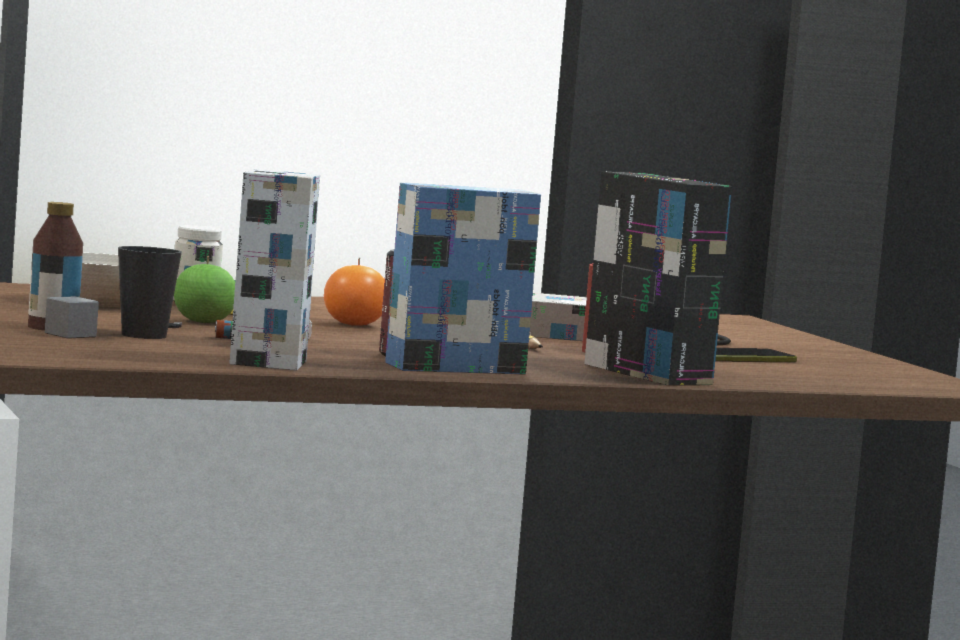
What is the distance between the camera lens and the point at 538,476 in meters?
4.469

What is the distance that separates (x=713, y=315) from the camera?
2.822m

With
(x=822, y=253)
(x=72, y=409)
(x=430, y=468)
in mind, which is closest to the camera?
(x=822, y=253)

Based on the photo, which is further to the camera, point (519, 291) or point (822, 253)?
point (822, 253)

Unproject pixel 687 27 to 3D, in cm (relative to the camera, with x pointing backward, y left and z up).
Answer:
(-443.2, -37.2, 52.5)

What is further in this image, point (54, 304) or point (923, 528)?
point (923, 528)

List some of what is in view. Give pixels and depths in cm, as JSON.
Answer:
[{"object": "phone", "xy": [753, 355], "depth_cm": 308.7}, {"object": "cup", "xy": [147, 289], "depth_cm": 281.5}]

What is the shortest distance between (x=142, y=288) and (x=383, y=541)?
2.907 metres

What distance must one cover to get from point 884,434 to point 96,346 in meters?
2.292

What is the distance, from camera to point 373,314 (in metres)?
3.099

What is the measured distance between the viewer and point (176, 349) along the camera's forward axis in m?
2.760

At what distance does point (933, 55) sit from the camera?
460.8 centimetres

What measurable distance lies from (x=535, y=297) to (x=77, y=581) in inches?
82.93

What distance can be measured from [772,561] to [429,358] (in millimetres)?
1814

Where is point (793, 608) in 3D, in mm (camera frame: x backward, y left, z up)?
(-4450, -565, -520)

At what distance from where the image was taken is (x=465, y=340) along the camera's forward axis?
276.1 cm

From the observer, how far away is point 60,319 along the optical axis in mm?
2782

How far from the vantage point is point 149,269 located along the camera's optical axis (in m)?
2.810
